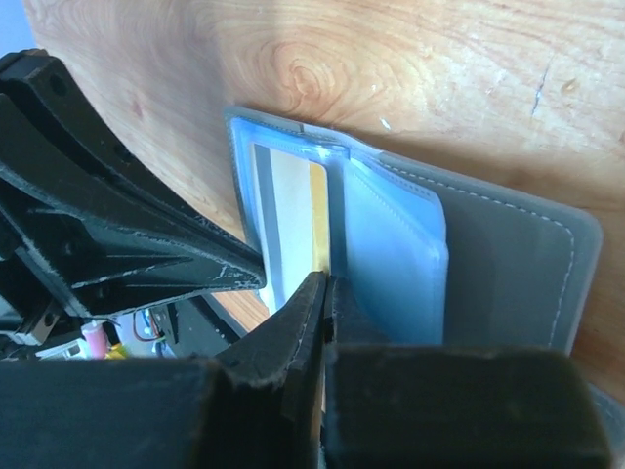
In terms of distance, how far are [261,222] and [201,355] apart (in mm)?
240

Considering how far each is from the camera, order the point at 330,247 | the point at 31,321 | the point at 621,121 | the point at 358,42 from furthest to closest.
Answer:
the point at 31,321 → the point at 330,247 → the point at 358,42 → the point at 621,121

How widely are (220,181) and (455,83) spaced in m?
0.156

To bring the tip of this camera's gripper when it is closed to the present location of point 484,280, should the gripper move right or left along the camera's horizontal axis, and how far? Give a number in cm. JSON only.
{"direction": "right", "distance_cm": 4.0}

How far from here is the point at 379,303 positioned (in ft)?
0.428

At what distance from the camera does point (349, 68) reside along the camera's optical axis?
0.127 m

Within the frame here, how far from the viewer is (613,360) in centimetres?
9.0

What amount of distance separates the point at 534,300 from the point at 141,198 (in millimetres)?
150

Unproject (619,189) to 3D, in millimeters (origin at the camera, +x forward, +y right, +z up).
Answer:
(78, 61, 9)

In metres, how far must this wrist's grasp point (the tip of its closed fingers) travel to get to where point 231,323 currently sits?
0.189

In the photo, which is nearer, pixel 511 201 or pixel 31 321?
pixel 511 201

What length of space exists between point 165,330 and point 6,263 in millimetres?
281

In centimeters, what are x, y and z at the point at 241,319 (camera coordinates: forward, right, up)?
(27.7, -4.5, -5.5)

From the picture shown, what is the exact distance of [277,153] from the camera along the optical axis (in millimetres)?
162

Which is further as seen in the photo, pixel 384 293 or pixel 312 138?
pixel 312 138

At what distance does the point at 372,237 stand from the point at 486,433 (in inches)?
3.97

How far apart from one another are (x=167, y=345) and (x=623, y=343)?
0.461 meters

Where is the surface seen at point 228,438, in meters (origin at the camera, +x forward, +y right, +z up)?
(0.045, -0.009, -0.022)

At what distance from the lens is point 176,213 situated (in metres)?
0.182

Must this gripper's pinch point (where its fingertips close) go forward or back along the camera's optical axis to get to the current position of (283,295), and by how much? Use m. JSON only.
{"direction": "forward", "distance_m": 0.046}

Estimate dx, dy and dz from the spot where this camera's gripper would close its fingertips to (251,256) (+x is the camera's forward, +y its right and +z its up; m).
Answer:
(0.044, -0.033, 0.007)

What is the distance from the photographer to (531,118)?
8.8cm

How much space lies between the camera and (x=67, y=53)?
0.420 meters

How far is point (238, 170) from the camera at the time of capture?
0.631 feet

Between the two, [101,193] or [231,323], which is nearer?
[101,193]

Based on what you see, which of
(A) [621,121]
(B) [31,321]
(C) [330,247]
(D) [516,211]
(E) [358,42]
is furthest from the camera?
(B) [31,321]

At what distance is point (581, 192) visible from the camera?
84 millimetres
